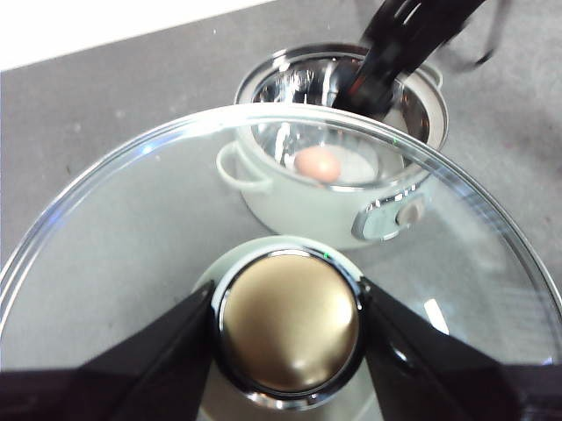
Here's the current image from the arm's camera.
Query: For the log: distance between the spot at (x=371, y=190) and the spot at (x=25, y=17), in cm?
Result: about 62.7 cm
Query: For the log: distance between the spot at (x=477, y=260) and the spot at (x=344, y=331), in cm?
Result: about 44.7 cm
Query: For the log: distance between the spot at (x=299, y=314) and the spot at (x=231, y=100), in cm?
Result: about 59.4 cm
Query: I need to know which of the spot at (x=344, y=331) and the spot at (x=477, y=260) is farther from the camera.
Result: the spot at (x=477, y=260)
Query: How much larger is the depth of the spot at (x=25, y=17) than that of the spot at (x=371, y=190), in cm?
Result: about 25.3 cm
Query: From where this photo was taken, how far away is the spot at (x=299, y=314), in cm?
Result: about 10.4 cm
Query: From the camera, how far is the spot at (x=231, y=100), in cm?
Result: about 65.3 cm
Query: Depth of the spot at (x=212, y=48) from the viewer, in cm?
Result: about 73.0 cm
